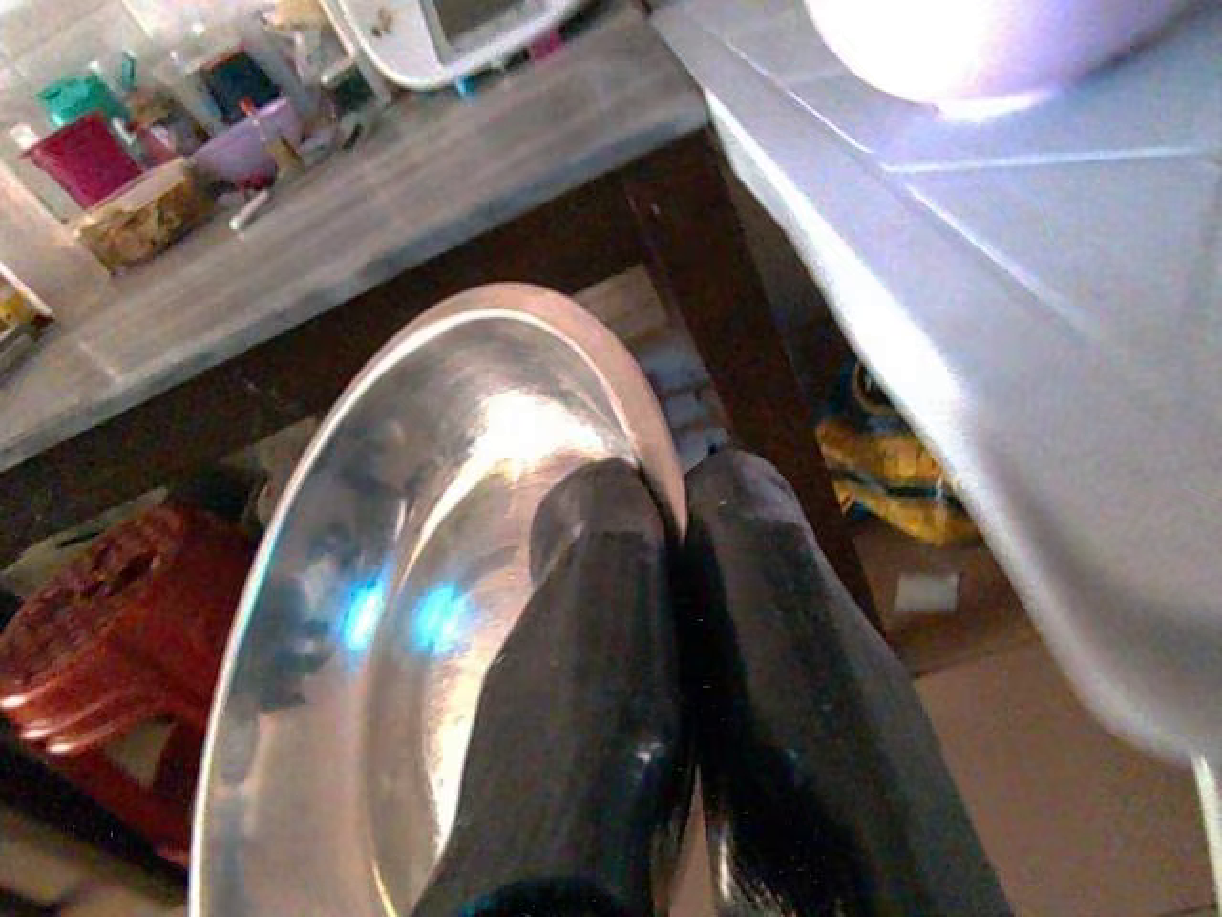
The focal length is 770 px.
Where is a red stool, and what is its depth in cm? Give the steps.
Position in the image: (111, 650)
Edges: (83, 790), (143, 514)
Apparent size = √((143 − 83)² + (790 − 514)²) = 282 px
True size ≈ 33.6 cm
Depth = focal length × true size ÷ apparent size = 770 × 33.6 ÷ 282 = 91.7 cm
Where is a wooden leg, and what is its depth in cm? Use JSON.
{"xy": [697, 258], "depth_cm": 49.3}
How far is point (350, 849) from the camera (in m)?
0.173
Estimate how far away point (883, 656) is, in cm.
6.5
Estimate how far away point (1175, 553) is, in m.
0.124
